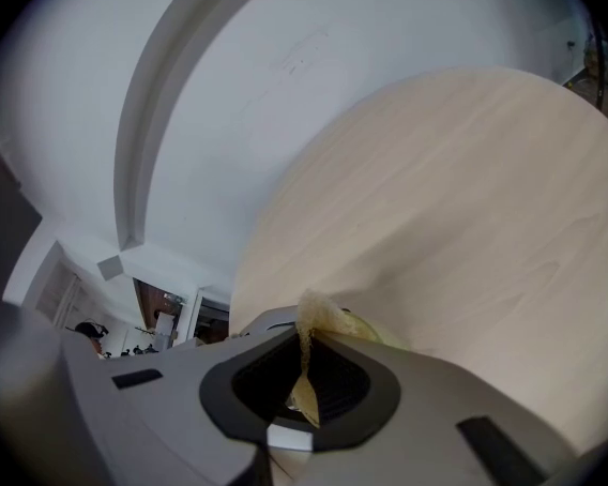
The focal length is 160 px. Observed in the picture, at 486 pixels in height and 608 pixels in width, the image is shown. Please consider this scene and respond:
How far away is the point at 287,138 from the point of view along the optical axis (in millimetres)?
580

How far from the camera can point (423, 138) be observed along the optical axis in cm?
21.1

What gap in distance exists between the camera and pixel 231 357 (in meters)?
0.061

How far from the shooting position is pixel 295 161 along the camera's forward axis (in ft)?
2.073

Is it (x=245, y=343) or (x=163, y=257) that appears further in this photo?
(x=163, y=257)

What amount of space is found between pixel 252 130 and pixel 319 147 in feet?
0.956

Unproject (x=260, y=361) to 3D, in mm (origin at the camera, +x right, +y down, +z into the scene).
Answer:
(-20, 53, 62)

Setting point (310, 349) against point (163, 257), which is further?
point (163, 257)

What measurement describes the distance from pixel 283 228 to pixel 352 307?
0.299 m

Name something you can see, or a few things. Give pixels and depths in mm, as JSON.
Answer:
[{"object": "sponge", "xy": [312, 327], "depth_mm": 102}]

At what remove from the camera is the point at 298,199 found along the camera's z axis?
446mm

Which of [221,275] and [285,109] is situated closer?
[285,109]

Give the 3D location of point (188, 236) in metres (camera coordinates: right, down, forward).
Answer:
(-0.761, -0.047, 0.944)

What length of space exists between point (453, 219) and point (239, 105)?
737mm

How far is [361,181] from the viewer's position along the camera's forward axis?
279 millimetres

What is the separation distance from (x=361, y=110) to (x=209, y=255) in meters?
1.179

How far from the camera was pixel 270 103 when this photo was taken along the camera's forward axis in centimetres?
48.9

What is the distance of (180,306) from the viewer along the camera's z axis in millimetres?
1450
